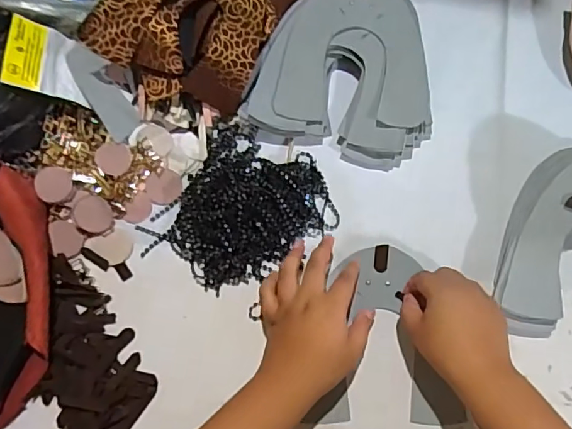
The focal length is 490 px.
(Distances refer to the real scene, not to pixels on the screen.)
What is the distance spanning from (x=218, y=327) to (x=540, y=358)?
303 mm

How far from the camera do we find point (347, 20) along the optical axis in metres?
0.521

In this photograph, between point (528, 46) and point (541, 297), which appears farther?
point (528, 46)

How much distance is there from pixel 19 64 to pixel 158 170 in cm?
15.3

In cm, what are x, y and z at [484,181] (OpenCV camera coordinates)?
(20.4, -3.4, 49.0)

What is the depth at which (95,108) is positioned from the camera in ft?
1.701

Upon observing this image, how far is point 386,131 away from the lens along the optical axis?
493 mm

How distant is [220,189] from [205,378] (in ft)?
0.587

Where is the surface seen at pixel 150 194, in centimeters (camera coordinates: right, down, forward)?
(-13.3, -1.9, 51.7)

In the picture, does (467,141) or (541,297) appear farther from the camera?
(467,141)

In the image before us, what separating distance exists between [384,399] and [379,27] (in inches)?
14.60

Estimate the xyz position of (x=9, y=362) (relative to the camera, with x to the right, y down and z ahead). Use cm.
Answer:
(-24.0, 13.1, 45.8)

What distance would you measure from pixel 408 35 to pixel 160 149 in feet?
0.925

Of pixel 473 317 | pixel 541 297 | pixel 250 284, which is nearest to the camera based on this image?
pixel 473 317

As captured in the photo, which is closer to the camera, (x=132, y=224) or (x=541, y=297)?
(x=541, y=297)

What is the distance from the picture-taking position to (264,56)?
20.36 inches

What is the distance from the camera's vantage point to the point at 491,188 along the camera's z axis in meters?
0.485

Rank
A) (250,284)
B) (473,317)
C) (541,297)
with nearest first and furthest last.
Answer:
(473,317)
(541,297)
(250,284)

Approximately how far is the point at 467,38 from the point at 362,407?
409 millimetres

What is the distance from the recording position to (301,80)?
51.8cm

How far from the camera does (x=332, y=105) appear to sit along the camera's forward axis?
21.12 inches

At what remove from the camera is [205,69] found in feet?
1.610

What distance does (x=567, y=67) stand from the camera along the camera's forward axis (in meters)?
0.506
